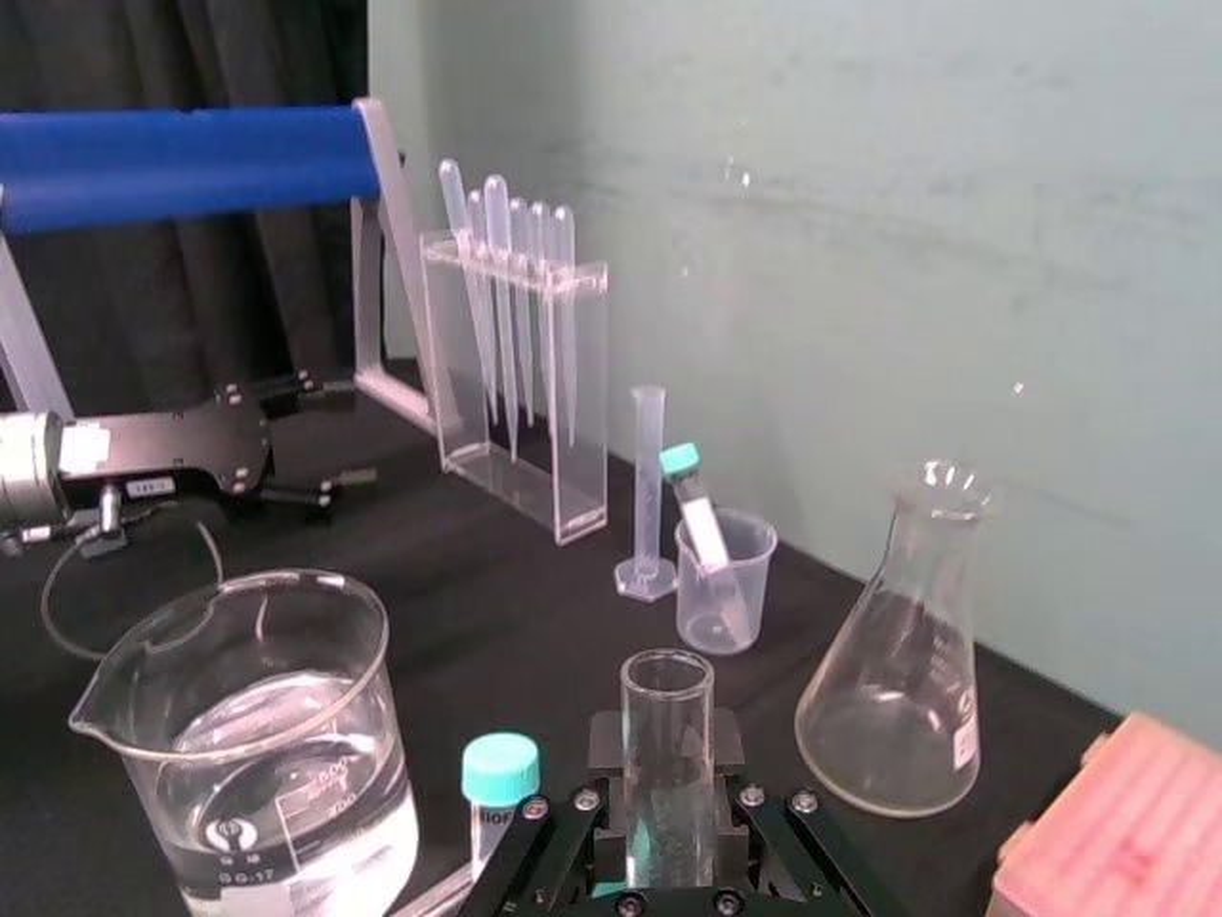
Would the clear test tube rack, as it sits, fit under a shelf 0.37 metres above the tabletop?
yes

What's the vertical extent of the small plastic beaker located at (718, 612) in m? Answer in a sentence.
The small plastic beaker located at (718, 612) stands 0.064 metres high.

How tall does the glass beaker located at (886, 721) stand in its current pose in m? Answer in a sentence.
The glass beaker located at (886, 721) rises 0.150 metres from the tabletop.

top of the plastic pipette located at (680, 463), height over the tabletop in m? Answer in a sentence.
The top of the plastic pipette located at (680, 463) is 0.109 metres above the tabletop.

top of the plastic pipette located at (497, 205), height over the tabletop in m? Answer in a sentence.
The top of the plastic pipette located at (497, 205) is 0.232 metres above the tabletop.

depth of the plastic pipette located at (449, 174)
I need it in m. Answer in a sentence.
From where the picture was taken, the plastic pipette located at (449, 174) is about 0.525 metres away.

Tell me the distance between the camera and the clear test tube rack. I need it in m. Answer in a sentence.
The clear test tube rack is at a depth of 0.534 metres.

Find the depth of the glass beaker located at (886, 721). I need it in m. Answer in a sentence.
Judging by eye, the glass beaker located at (886, 721) is 0.325 metres from the camera.

